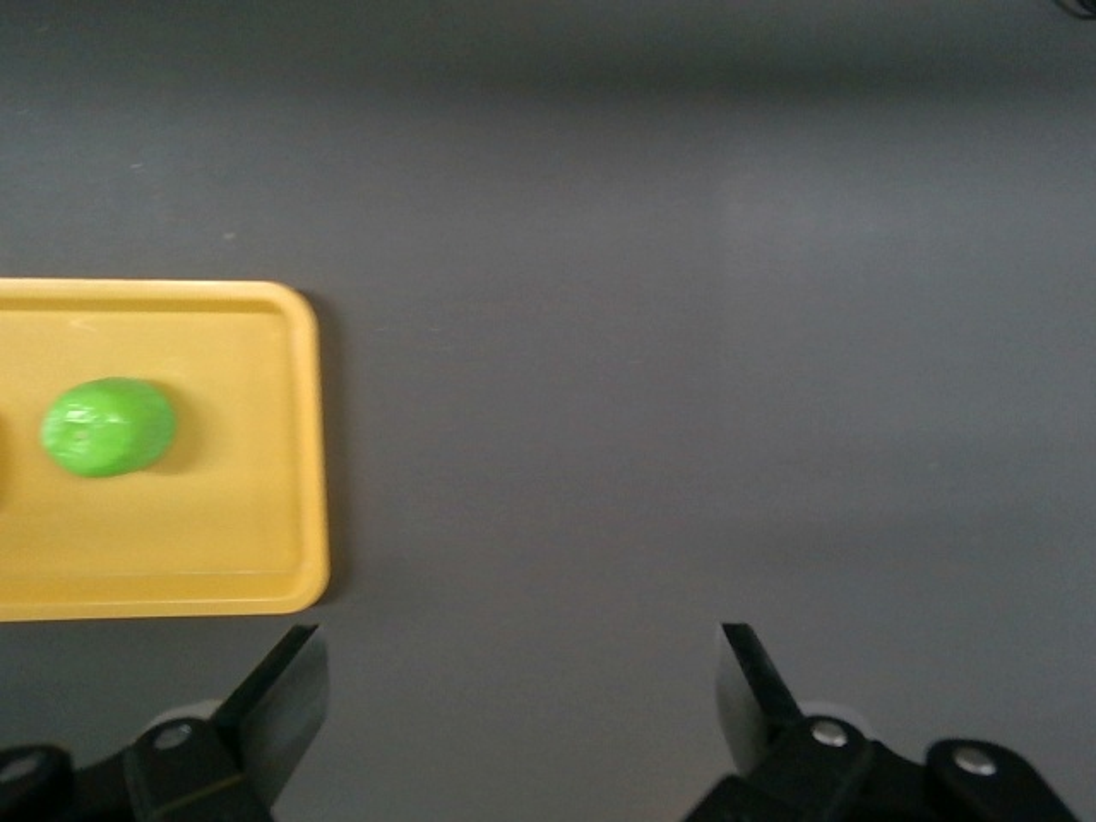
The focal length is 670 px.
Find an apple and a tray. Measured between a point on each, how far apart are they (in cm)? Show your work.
Apple: at (110, 428), depth ≈ 46.8 cm
Tray: at (257, 341), depth ≈ 52.9 cm
Difference in the image plane ≈ 10.4 cm
Depth difference = 52.9 - 46.8 = 6.1 cm
Distance = √(difference in the image plane² + depth difference²) = √(10.4² + 6.1²) = 12.1 cm
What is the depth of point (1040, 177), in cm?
56.1
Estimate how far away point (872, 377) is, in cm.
57.6
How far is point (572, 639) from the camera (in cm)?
59.1
